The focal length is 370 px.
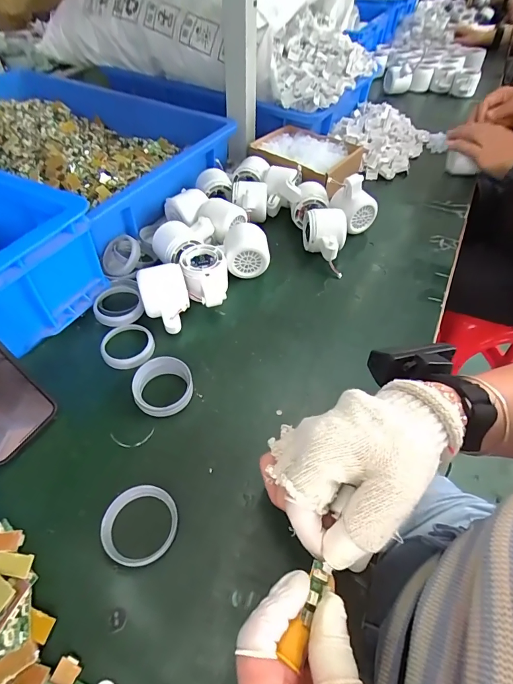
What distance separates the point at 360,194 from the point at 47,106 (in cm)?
65.2

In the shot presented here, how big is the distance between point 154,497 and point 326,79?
0.793 m

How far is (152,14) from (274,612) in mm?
991

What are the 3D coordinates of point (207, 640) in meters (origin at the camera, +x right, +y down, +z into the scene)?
(-0.034, 0.207, 0.256)

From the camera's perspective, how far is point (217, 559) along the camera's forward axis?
0.288 m

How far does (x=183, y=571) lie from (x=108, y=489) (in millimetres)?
97

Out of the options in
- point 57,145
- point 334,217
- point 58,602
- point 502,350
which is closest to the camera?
point 58,602

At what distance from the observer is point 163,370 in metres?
0.390

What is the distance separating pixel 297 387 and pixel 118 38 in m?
0.893

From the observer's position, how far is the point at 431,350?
0.312 metres

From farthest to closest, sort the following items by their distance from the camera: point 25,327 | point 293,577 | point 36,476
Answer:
point 25,327 > point 36,476 > point 293,577

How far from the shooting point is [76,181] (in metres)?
0.592

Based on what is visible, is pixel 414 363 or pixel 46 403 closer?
pixel 414 363

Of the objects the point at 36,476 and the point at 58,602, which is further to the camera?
the point at 36,476

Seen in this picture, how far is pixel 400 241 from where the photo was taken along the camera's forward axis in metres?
0.568

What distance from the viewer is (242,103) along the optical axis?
2.161 ft

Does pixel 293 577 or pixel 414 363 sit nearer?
pixel 293 577

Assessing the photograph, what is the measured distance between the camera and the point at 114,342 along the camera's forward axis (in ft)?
1.427

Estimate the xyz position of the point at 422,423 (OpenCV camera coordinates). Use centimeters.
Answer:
(10.6, 5.2, 23.5)

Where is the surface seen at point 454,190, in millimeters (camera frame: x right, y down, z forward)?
(401, -306, 744)

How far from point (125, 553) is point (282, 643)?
148 millimetres

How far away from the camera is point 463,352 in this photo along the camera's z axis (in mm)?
1010

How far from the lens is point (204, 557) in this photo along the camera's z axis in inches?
11.33
